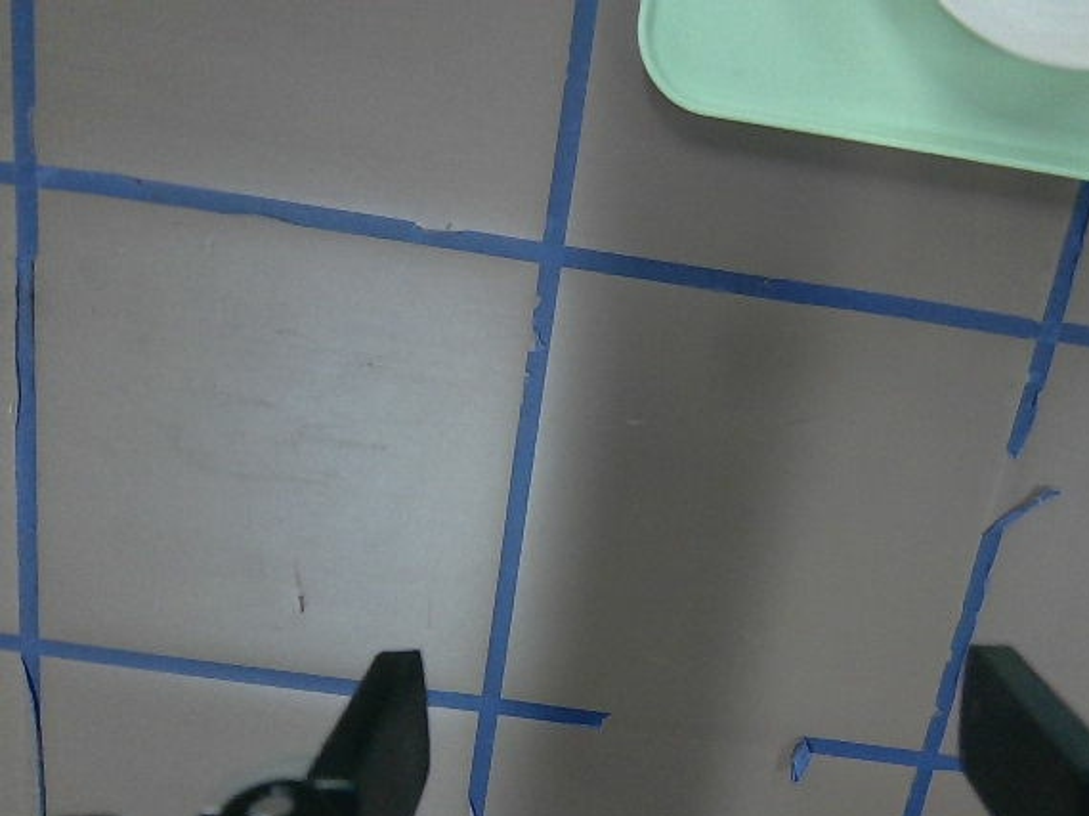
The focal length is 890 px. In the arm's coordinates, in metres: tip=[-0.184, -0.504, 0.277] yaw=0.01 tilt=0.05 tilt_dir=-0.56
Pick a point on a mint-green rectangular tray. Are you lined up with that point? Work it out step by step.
Mint-green rectangular tray: at (875, 71)
Spot straight below the gripper: (641, 404)
Offset right in the picture: about 0.103 m
Offset up in the picture: about 0.146 m
Picture right, in the arm's axes = (cos(yaw), sin(yaw)) = (cos(0.01), sin(0.01)) = (1.000, 0.010)
Picture up, in the arm's axes = (-sin(yaw), cos(yaw)) = (-0.010, 1.000)
Move = offset right * picture right + offset up * picture up = 0.103 * (1.000, 0.010) + 0.146 * (-0.010, 1.000) = (0.102, 0.147) m
Goal = tip + move = (-0.184, -0.504) + (0.102, 0.147) = (-0.082, -0.357) m
Length of the move = sqrt(0.102^2 + 0.147^2) = 0.179 m
Lined up (within 0.02 m)? 0.179 >= 0.02, so no
